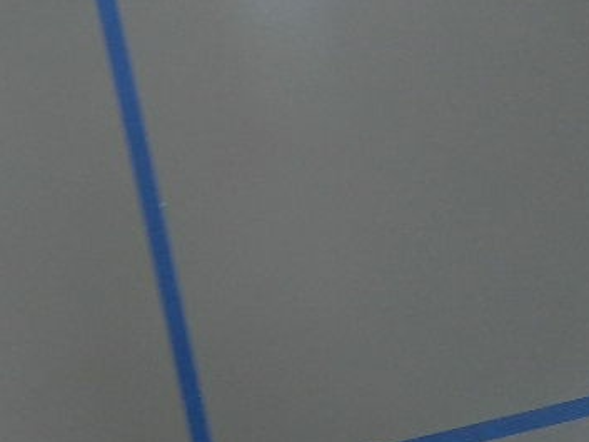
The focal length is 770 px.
How far do you reckon pixel 576,134 is from pixel 179,215 in centimetres? -> 20.8 centimetres
What's the z-distance of pixel 276,125 from the camera in centimetres? -> 40.0 centimetres
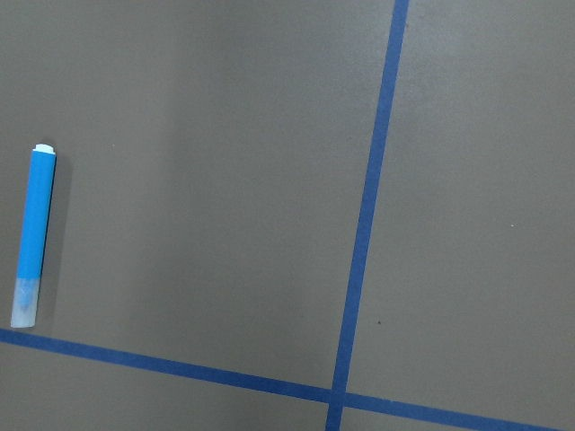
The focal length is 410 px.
How far do you reckon pixel 54,207 is from pixel 34,170 in centimetres? -> 3.0 centimetres
What's the z-distance of pixel 34,170 from the camera in centimetres? -> 30.0 centimetres
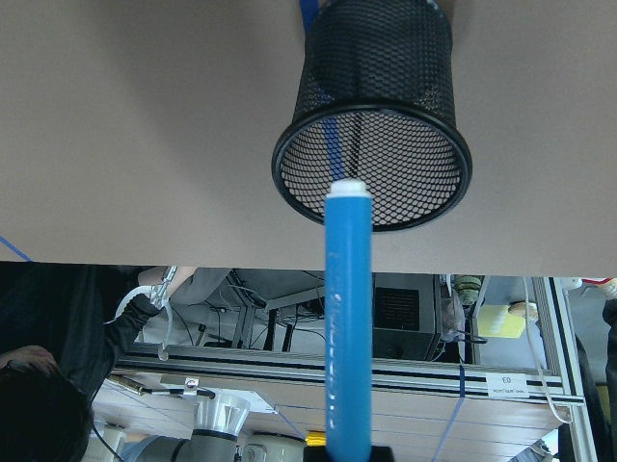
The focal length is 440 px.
How far do you reckon pixel 549,219 is from pixel 424,221 in centimetres? -> 19.9 centimetres
What's the z-distance of pixel 106,326 from the camera in centimetres? -> 102.3 centimetres
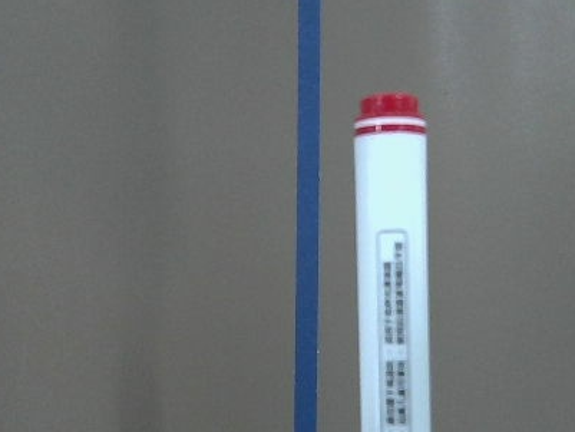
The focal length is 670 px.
How far do you reckon pixel 409,149 is from pixel 200,158 in centimetres? -> 18.8 centimetres
What's the z-distance of pixel 562,230 from the camera in centimetres? -> 29.7 centimetres
